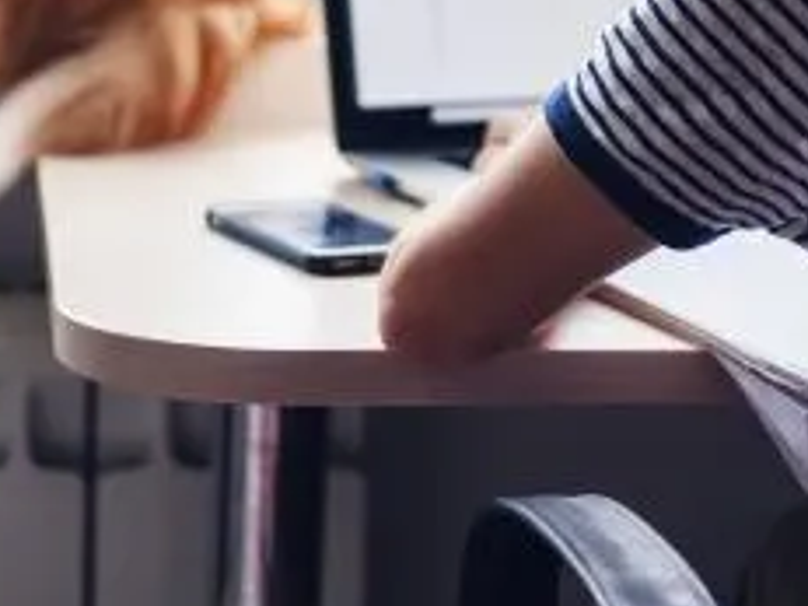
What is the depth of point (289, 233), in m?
1.646
